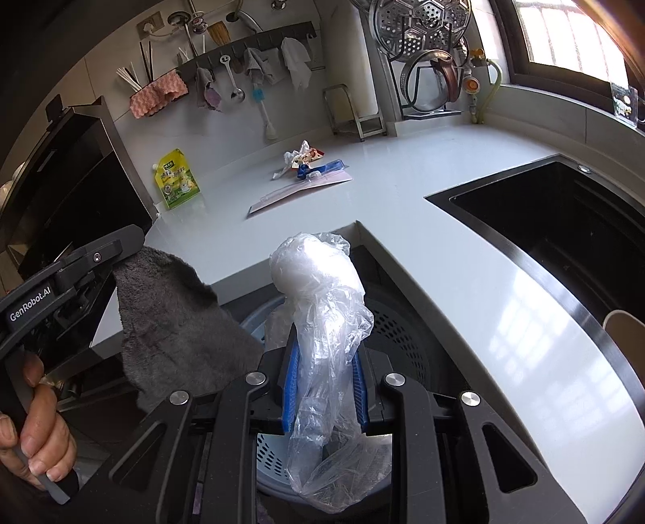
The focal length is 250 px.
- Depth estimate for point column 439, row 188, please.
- Depth: 303 mm.
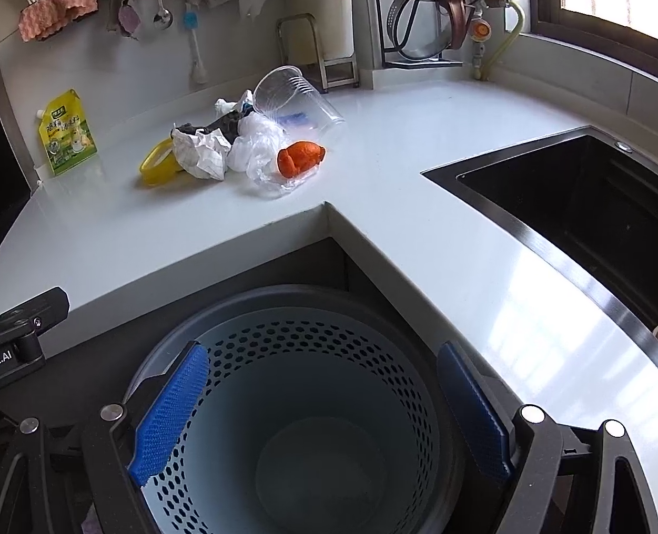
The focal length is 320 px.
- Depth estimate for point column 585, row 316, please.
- Depth: 150 mm.
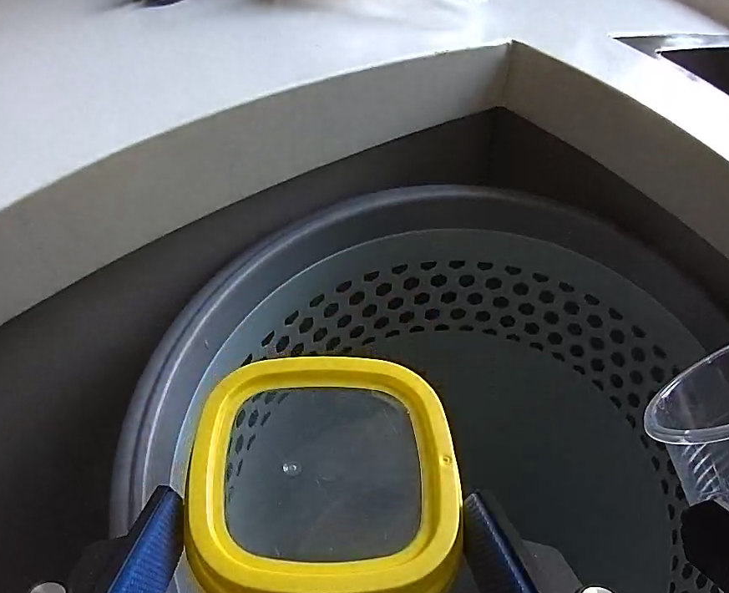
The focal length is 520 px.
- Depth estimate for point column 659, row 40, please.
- Depth: 288 mm.
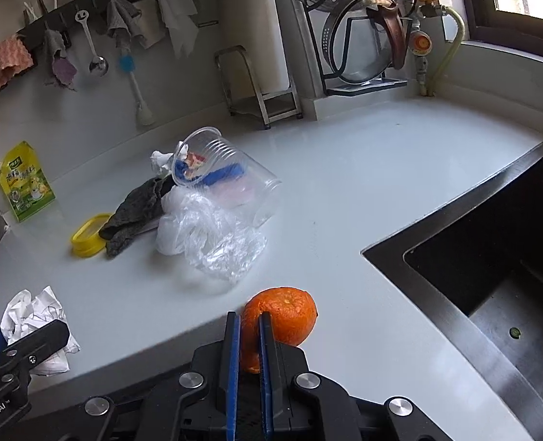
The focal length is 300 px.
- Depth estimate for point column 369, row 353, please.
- Depth: 154 mm.
